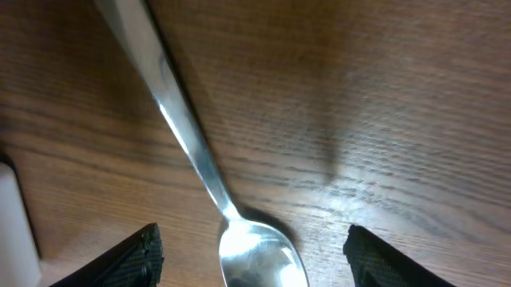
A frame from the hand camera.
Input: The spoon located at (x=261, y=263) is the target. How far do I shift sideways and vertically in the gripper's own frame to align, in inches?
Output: 0.2 inches to the right and 1.5 inches down
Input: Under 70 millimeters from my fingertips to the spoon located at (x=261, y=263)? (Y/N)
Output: Y
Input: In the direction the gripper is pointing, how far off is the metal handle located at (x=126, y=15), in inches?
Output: 1.1 inches
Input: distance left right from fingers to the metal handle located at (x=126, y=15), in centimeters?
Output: 4.4 centimeters to the left
